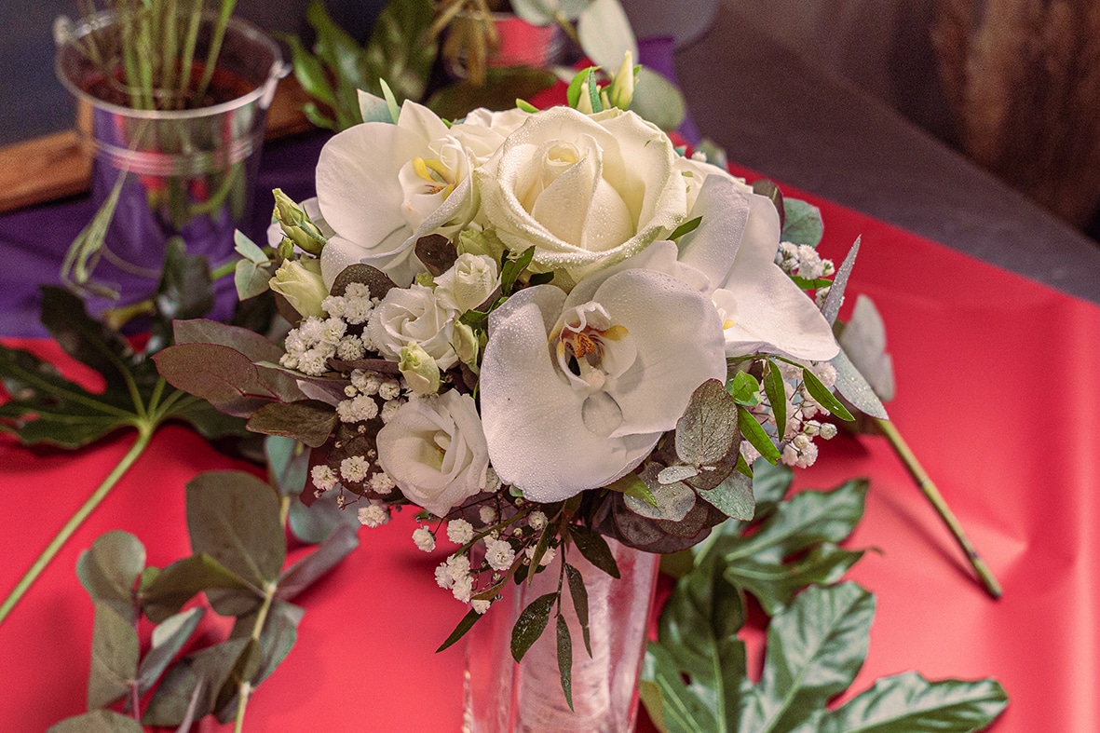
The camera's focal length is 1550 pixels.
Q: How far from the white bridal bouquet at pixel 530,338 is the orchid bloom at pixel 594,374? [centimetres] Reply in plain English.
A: Taking depth into account, the orchid bloom at pixel 594,374 and the white bridal bouquet at pixel 530,338 are 3.2 centimetres apart.
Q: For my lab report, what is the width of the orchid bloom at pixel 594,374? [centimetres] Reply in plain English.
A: The span of the orchid bloom at pixel 594,374 from edge to edge is 9.9 centimetres.
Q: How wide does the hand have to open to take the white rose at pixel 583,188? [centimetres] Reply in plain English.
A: From the image, the width of the white rose at pixel 583,188 is estimated at 7.5 centimetres.
